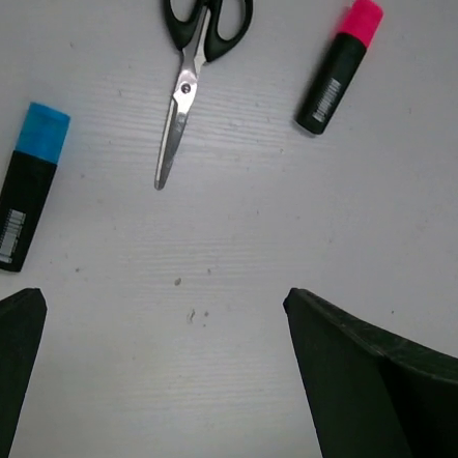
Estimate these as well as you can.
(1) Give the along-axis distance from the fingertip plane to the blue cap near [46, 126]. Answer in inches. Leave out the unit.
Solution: 5.3
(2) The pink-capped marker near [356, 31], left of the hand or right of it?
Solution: right
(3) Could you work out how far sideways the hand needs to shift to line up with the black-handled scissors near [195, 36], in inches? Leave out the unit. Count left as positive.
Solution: -0.6
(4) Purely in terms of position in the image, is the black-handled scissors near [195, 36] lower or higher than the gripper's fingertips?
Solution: higher
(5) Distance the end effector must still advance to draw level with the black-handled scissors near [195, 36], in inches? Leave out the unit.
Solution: 8.2
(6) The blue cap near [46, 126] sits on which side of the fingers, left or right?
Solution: left
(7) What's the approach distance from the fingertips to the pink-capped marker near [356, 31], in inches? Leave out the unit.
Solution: 9.2
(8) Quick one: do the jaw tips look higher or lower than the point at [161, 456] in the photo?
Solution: higher
